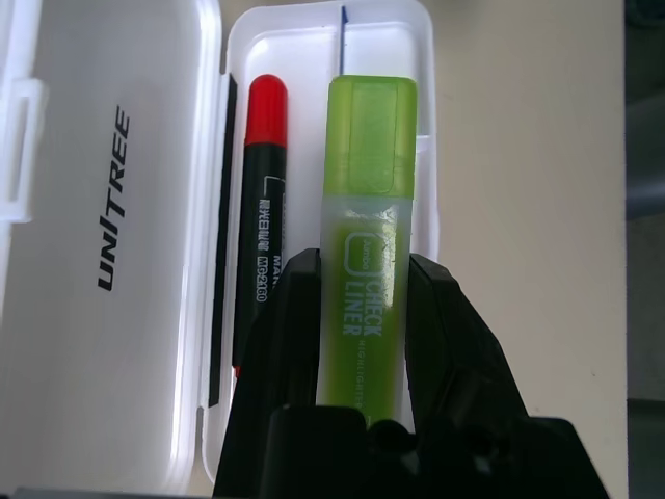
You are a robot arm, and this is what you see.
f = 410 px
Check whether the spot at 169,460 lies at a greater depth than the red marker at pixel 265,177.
no
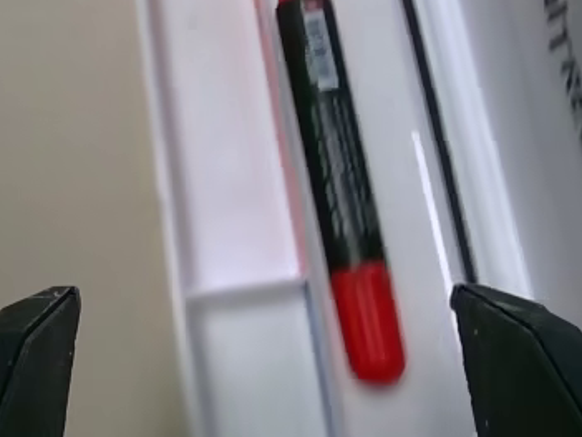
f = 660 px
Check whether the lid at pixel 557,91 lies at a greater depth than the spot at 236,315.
no
